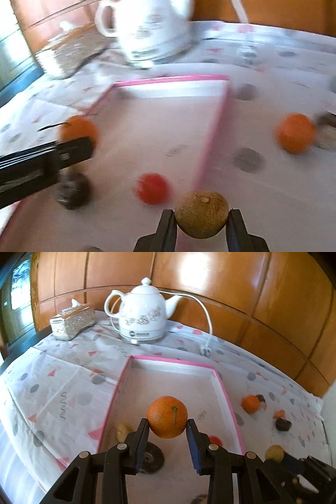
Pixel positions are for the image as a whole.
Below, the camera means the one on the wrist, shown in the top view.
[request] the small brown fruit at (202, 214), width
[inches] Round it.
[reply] 1 inch
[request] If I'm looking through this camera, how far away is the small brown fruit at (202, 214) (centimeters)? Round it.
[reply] 11 centimeters
